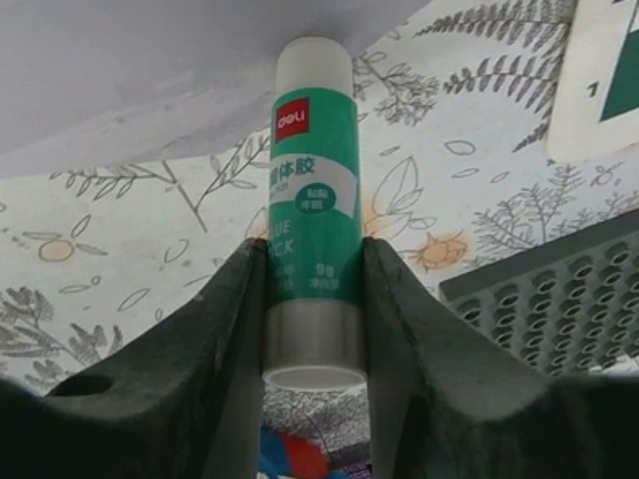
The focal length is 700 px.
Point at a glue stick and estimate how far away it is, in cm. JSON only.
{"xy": [314, 316], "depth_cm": 12.5}
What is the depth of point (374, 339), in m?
0.115
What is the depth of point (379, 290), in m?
0.108
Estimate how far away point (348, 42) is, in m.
0.171
